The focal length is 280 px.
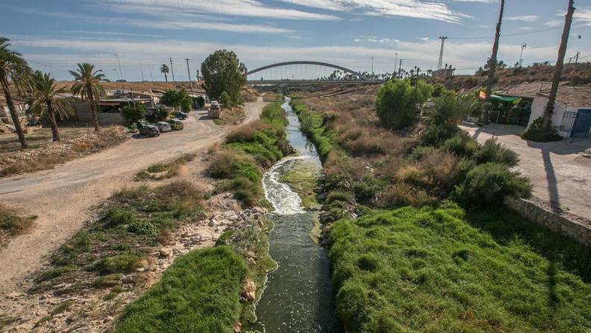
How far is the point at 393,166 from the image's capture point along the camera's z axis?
23848 millimetres

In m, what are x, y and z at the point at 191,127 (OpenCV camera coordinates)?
(-17.14, -6.36, 46.85)

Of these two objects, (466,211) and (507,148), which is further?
(507,148)

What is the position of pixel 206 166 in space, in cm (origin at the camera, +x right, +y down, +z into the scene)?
(-854, 5, 2720)

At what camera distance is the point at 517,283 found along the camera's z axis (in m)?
10.7

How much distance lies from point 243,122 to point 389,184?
129 ft

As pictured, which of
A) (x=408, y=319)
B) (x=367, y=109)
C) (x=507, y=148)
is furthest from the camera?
(x=367, y=109)

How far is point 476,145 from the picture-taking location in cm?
2185

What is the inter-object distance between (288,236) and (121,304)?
359 inches

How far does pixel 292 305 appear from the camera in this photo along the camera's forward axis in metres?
12.2

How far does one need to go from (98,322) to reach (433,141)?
27.3m

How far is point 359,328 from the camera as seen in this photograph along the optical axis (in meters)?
10.0

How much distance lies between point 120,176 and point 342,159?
2011 cm

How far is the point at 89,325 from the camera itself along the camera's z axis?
10.1 metres

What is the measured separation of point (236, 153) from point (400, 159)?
654 inches

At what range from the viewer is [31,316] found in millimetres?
10581

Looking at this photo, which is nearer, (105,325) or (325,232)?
(105,325)

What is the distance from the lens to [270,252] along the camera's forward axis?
16.1m

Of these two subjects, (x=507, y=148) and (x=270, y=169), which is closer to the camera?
(x=507, y=148)

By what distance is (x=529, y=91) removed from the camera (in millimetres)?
35345

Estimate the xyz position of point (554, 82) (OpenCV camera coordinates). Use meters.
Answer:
(22.39, -7.20, 23.47)

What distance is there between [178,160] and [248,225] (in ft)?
46.4

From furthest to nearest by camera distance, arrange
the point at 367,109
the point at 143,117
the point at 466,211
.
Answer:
1. the point at 367,109
2. the point at 143,117
3. the point at 466,211
